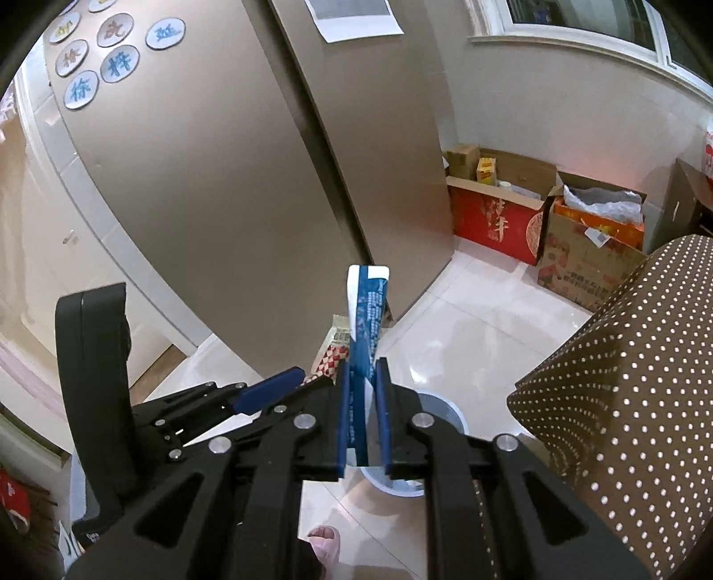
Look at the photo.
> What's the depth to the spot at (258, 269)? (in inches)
23.2 inches
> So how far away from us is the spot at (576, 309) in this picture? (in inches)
32.6 inches
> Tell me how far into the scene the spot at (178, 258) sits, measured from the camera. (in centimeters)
45.4 centimeters
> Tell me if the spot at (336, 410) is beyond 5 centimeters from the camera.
yes
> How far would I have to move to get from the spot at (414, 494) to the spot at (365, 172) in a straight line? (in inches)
29.4 inches
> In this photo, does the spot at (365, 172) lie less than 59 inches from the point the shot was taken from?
yes
